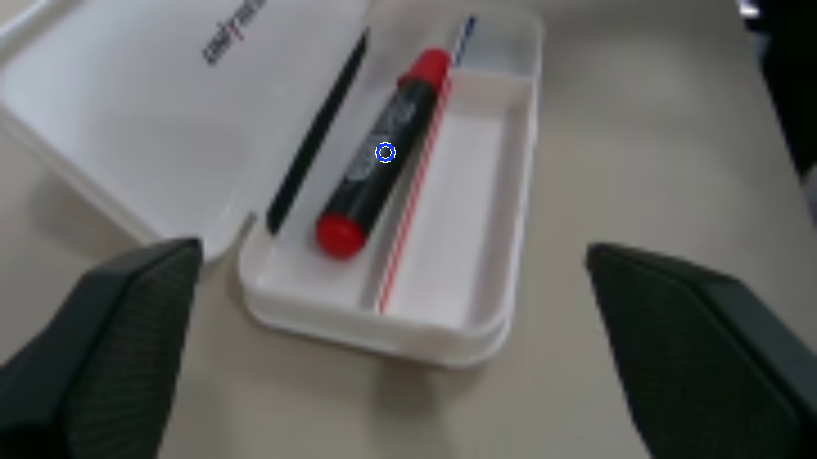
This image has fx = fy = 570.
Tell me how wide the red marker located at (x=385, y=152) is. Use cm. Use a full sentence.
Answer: The true width of the red marker located at (x=385, y=152) is 1.8 centimetres.
